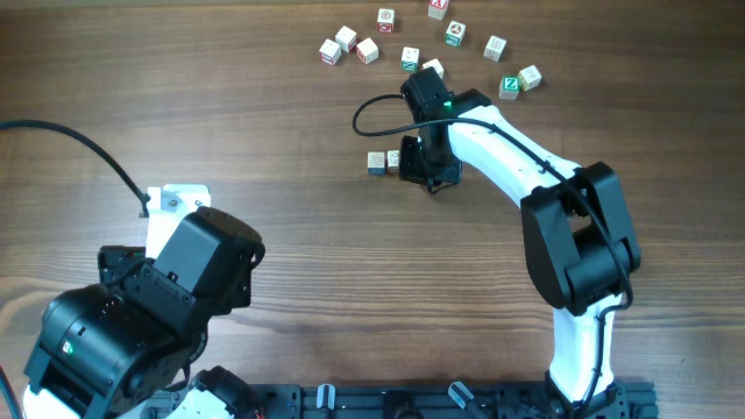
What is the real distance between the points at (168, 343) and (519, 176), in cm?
36.0
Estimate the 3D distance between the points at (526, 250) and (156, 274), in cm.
35.1
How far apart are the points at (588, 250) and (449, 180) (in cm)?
34.4
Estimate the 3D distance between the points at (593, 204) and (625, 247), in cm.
5.4
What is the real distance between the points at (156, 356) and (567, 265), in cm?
36.3
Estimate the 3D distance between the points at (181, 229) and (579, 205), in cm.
38.1
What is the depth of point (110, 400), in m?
0.33
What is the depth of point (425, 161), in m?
0.80
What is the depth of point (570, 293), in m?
0.51
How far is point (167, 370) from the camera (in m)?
0.37
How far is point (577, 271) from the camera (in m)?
0.51
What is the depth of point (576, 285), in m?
0.51
